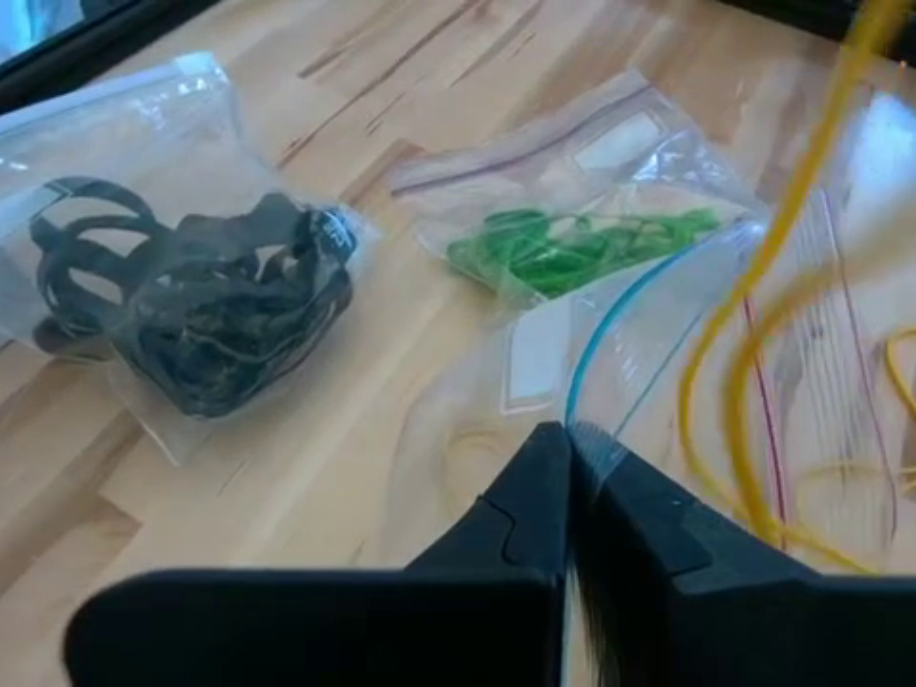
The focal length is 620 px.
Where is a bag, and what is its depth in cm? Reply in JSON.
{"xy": [104, 228], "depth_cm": 24.5}
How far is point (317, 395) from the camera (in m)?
0.270
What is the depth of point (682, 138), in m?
0.389
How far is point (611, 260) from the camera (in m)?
0.309
